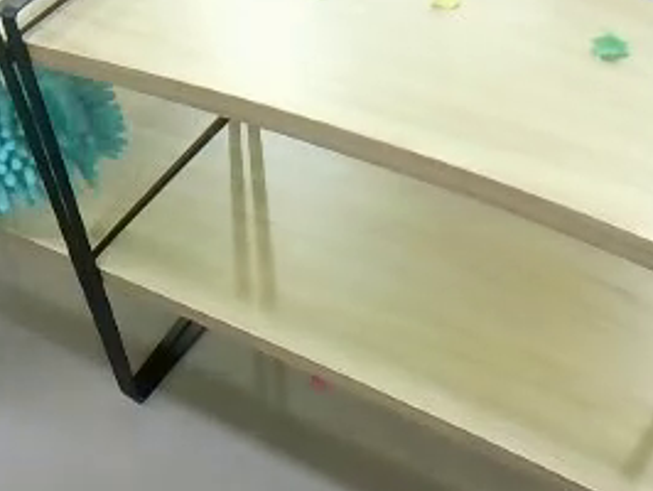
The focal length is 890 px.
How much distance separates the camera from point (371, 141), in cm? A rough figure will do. Depth: 39 cm.
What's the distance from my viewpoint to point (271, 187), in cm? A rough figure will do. About 64 cm from the camera.
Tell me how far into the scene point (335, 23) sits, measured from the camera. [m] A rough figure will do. About 0.46 m.
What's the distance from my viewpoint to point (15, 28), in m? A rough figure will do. 0.45 m.
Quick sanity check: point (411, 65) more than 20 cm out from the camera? Yes.
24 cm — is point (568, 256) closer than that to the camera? No.
